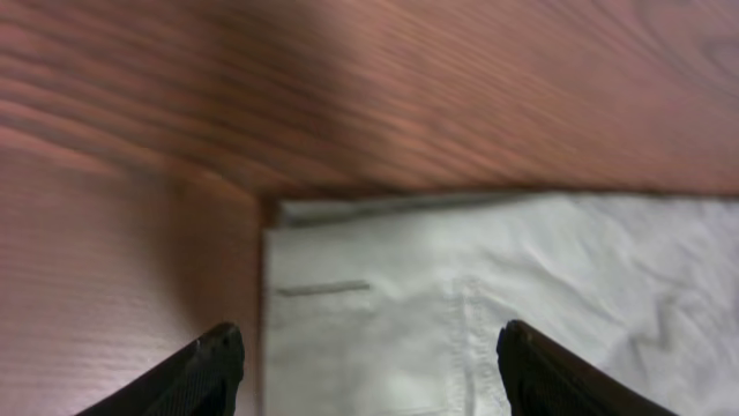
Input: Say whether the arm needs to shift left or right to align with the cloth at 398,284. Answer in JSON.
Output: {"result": "right"}
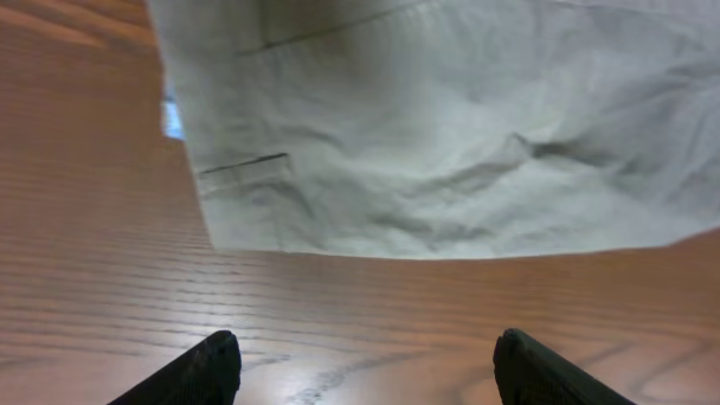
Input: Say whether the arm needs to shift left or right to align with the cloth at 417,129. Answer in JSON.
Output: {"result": "right"}
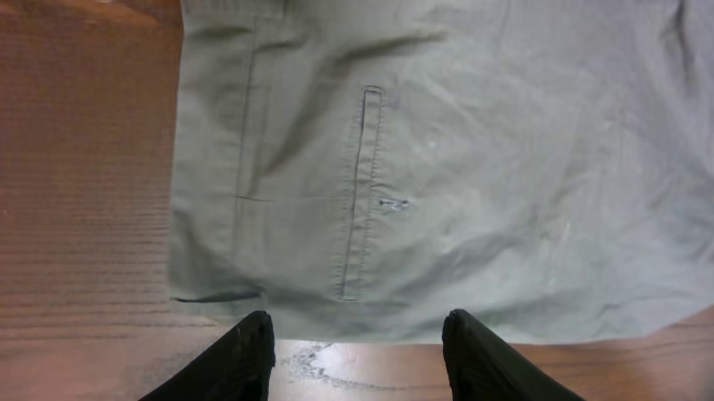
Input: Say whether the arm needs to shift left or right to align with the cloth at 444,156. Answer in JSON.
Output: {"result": "right"}
